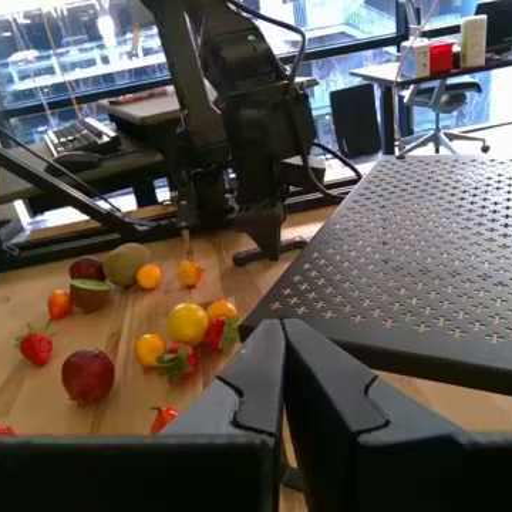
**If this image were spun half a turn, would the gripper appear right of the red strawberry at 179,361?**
no

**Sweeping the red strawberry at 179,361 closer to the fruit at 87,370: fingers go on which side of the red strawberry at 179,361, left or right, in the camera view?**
right

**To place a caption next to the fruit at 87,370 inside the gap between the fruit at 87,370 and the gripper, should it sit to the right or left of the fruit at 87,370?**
right

